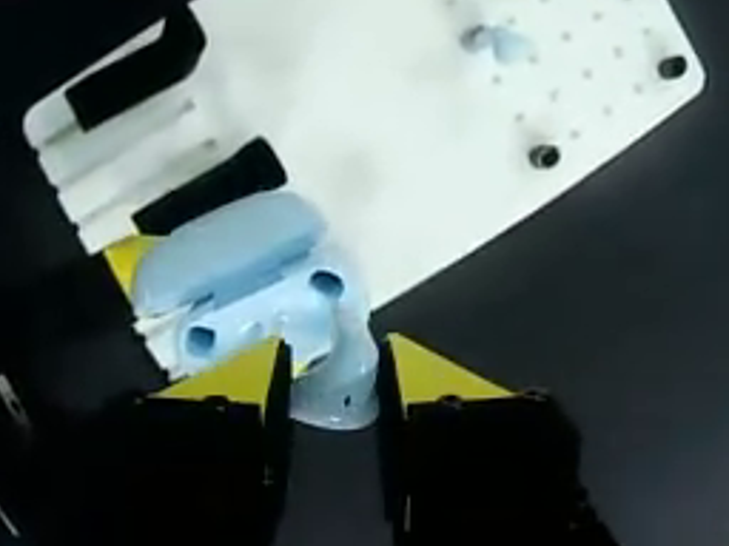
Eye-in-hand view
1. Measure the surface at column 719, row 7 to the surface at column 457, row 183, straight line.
~171 mm
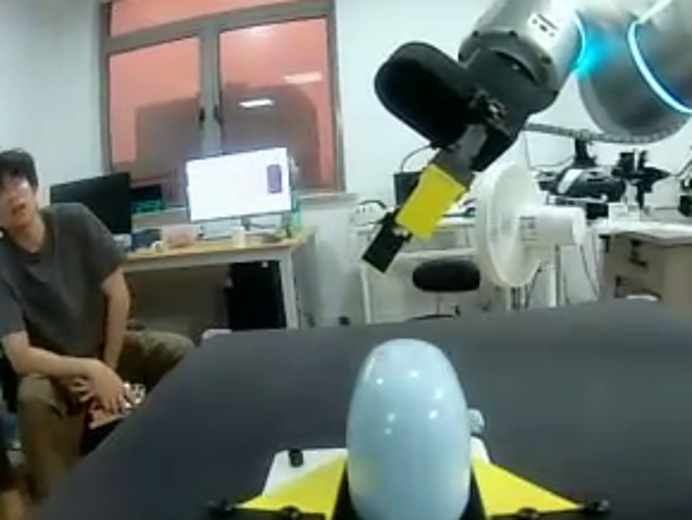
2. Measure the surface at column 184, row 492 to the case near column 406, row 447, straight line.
~307 mm
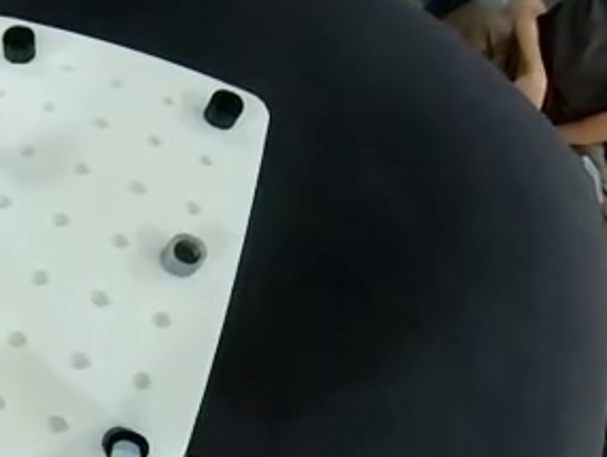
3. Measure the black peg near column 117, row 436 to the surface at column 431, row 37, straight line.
~311 mm
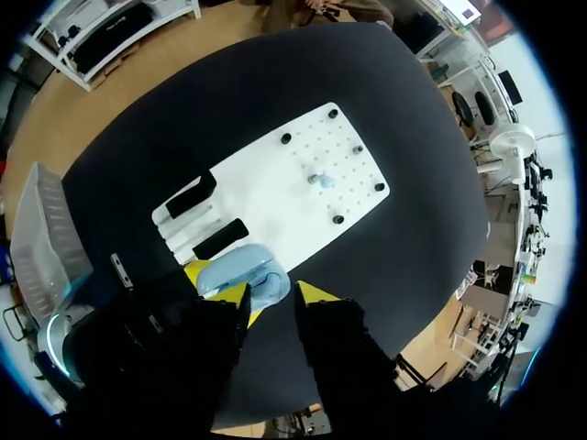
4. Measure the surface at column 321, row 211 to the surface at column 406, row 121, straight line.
~240 mm
